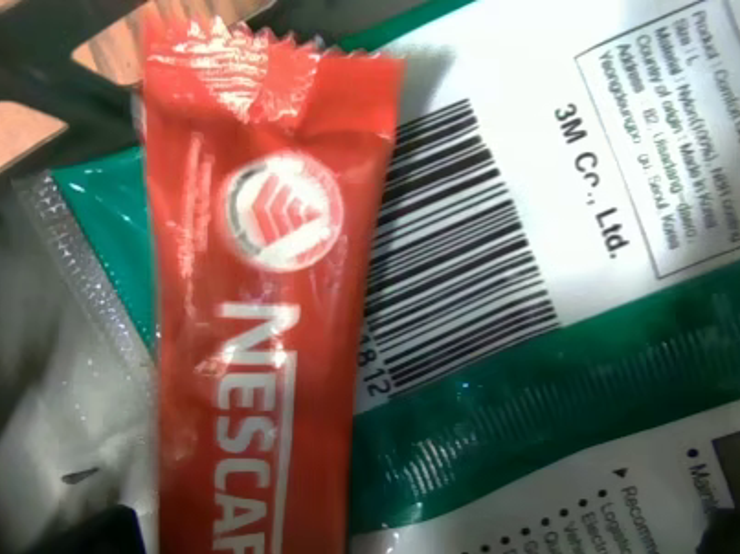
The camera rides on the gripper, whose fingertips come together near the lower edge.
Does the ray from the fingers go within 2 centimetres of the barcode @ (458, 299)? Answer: no
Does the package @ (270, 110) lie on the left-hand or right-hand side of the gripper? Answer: left
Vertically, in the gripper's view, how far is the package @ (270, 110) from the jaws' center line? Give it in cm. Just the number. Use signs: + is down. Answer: -6
